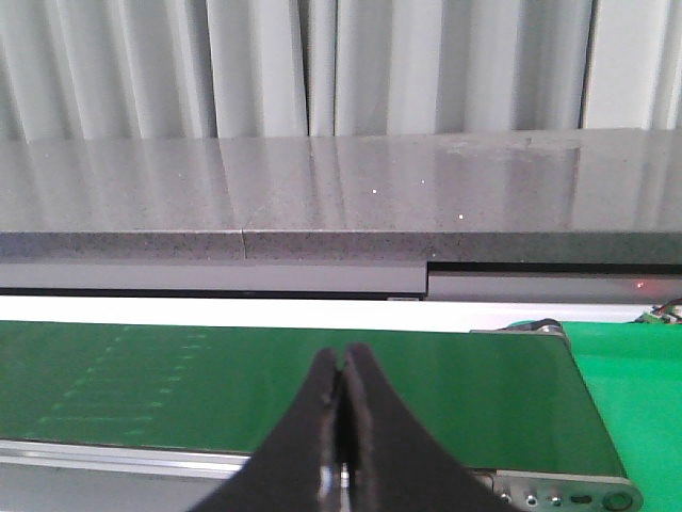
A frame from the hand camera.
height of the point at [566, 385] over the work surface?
About 0.0 cm
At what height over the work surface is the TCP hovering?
About 18.4 cm
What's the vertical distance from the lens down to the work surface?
About 26.4 cm
